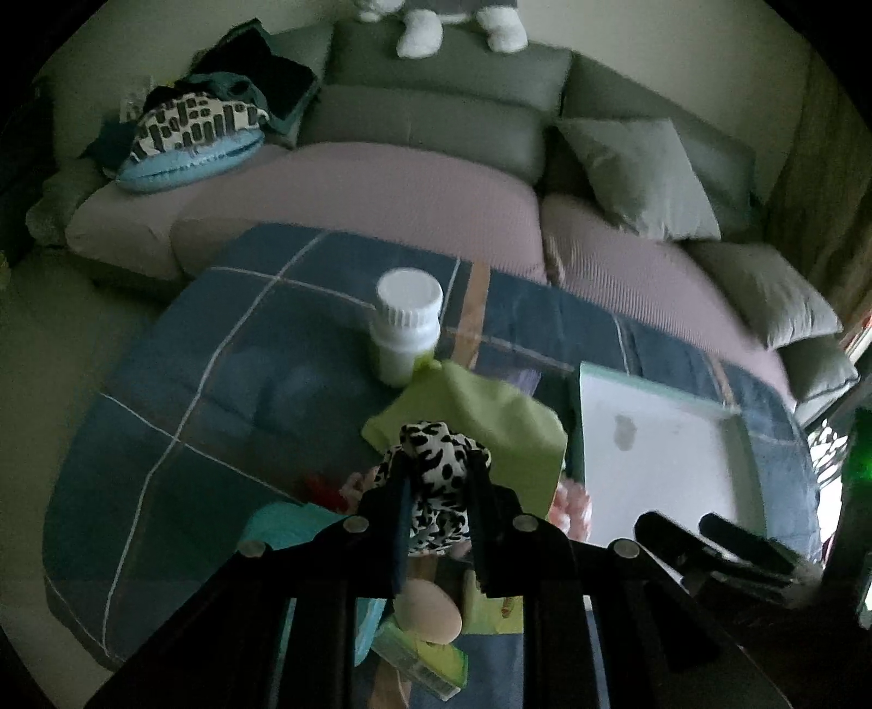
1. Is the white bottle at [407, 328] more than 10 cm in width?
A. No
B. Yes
A.
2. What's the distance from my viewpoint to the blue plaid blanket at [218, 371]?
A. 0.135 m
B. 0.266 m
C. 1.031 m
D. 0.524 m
B.
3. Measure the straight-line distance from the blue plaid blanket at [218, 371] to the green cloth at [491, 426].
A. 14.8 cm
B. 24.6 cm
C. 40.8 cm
B.
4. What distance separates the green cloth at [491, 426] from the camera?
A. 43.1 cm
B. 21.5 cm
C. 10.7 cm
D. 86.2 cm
B.
